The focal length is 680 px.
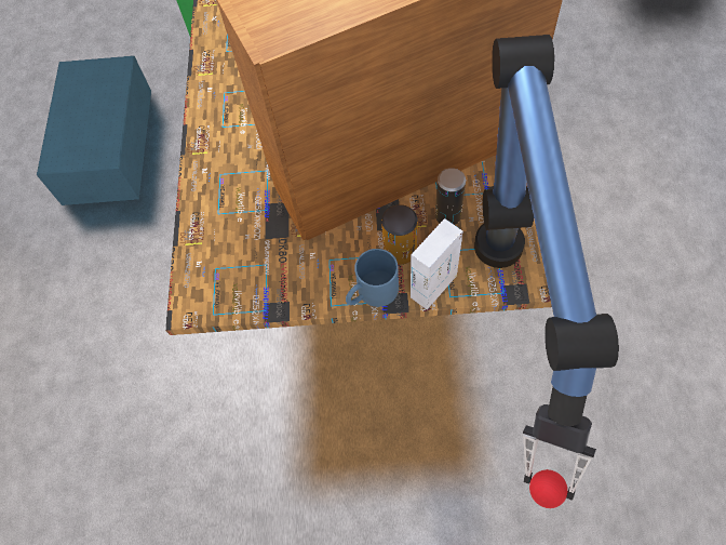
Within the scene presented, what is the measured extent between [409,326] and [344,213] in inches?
38.05

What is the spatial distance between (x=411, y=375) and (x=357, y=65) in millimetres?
1329

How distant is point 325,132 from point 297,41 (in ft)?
0.64

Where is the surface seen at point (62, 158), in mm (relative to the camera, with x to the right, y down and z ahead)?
(-1063, -403, 2409)

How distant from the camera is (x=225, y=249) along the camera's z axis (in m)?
1.38

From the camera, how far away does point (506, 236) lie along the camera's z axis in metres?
1.25

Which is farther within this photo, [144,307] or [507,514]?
[144,307]

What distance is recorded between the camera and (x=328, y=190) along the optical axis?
4.170 ft

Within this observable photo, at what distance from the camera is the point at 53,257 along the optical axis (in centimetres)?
246.3

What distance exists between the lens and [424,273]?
1.17 metres

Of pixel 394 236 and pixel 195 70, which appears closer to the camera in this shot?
pixel 394 236

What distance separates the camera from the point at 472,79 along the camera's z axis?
1194 mm

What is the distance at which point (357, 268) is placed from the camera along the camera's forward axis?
49.51 inches

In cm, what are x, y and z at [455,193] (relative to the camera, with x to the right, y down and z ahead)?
(17.2, -14.8, 126.3)

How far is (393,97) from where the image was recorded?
1.14 metres

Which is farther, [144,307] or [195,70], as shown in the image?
[144,307]

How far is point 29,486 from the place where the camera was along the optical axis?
6.875 ft

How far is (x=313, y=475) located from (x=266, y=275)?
0.94 m

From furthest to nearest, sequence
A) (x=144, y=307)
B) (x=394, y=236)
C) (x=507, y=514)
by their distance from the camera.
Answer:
1. (x=144, y=307)
2. (x=507, y=514)
3. (x=394, y=236)

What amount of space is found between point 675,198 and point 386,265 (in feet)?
5.14

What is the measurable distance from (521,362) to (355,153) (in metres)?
1.21

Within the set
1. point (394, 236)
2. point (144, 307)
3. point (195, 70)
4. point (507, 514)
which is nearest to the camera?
point (394, 236)

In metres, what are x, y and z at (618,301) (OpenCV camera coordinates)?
(0.849, 0.095, 2.256)
